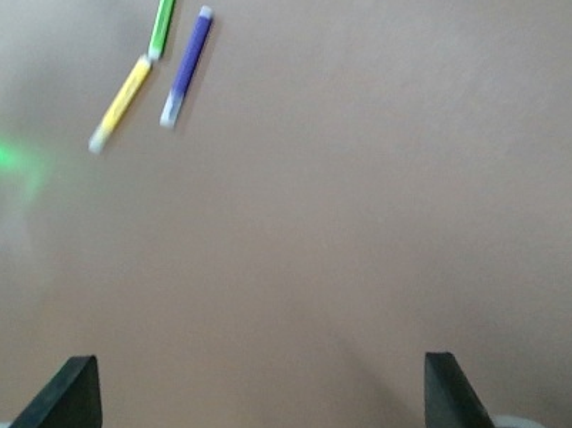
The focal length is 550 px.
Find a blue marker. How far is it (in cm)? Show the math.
Position in the image: (198, 37)
Edges: (165, 125), (209, 9)
Span in pixels = √((209 - 165)² + (125 - 9)²) = 124 px
True span ≈ 13.4 cm
Depth = focal length × true span / span in pixels = 550 × 13.4 / 124 = 59.4 cm
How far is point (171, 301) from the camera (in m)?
0.500
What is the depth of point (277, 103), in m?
0.485
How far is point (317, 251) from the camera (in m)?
0.404
